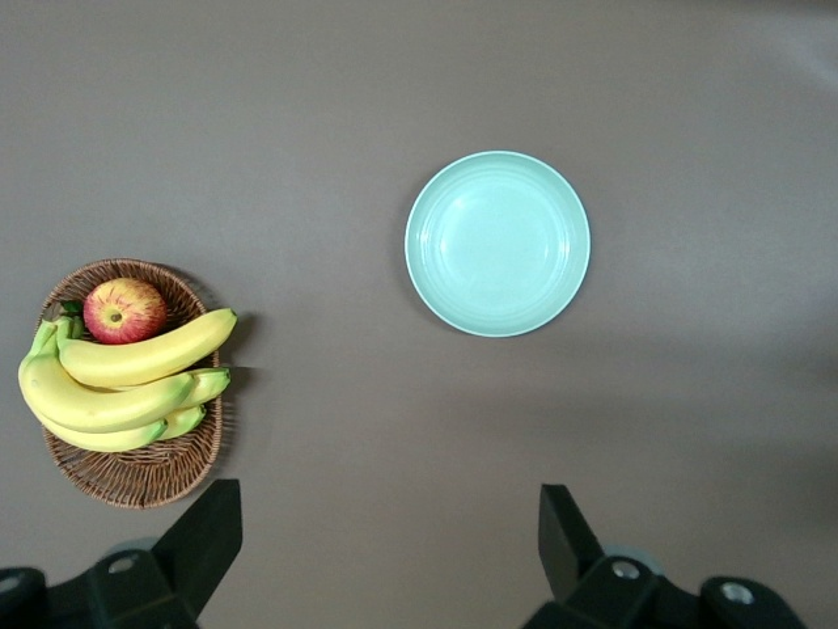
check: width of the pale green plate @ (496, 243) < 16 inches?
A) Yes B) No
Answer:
A)
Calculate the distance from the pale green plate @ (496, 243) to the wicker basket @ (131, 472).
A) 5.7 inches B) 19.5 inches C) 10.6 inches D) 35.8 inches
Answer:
B)
